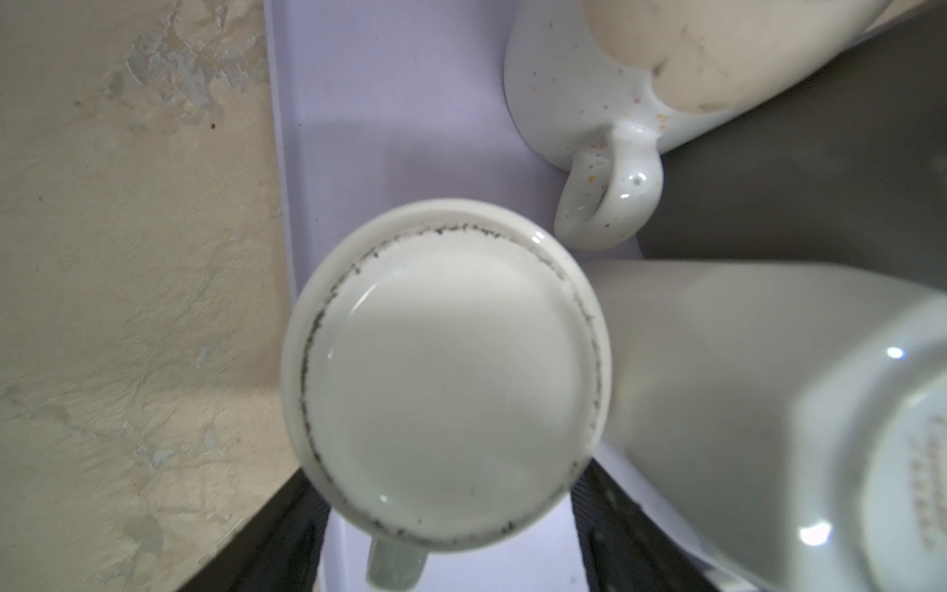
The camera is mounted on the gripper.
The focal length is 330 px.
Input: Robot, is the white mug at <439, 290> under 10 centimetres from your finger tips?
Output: Yep.
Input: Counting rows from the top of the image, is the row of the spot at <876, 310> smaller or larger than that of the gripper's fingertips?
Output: Smaller.
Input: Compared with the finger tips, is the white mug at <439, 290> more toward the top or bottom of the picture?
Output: Top.
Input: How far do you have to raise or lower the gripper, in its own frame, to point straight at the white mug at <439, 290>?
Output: 5.2 centimetres up.
